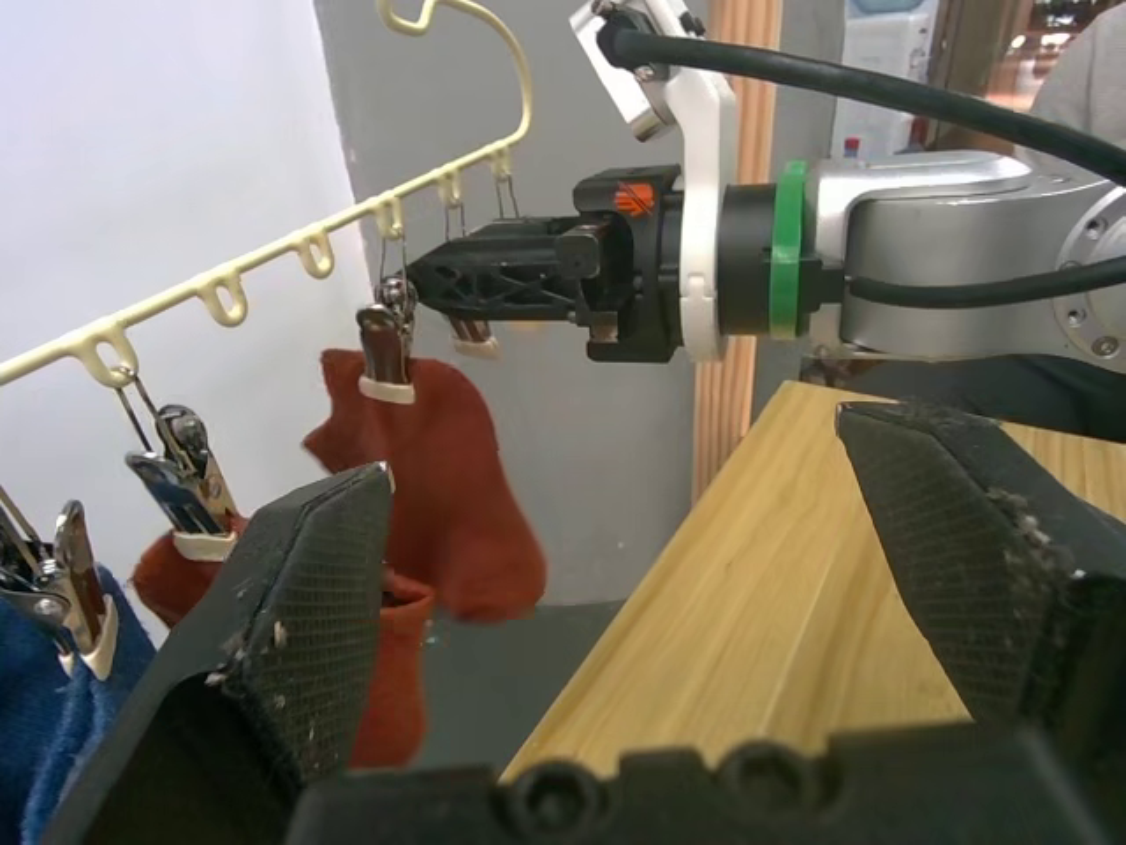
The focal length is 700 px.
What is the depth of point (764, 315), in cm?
21.9
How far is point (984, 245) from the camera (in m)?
0.191
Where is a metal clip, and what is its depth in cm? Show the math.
Position in the image: (384, 321)
Edges: (384, 400), (386, 276)
Size in the image = √((386 - 384)² + (400 - 276)²) = 124 px
Real size ≈ 4.4 cm
Distance = focal length × real size / size in the image = 700 × 4.4 / 124 = 24.8 cm
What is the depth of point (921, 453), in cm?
8.4
